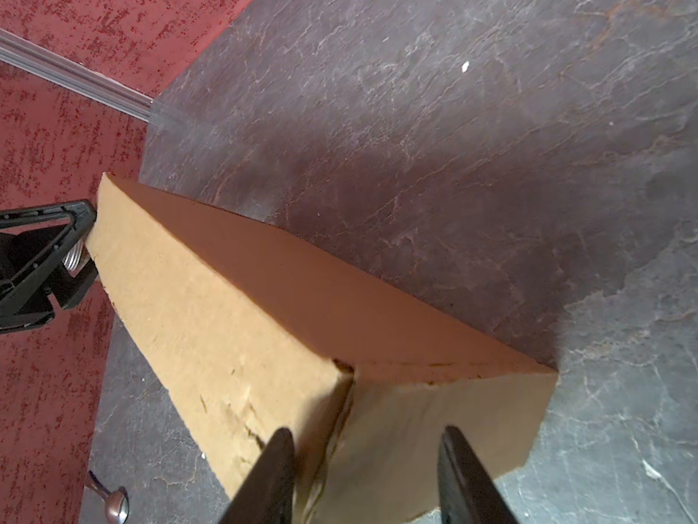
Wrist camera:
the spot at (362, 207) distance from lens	32.7 centimeters
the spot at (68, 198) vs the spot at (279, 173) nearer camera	The spot at (279, 173)
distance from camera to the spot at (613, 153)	20.3 centimeters
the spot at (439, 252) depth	26.9 centimeters
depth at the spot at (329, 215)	35.5 centimeters
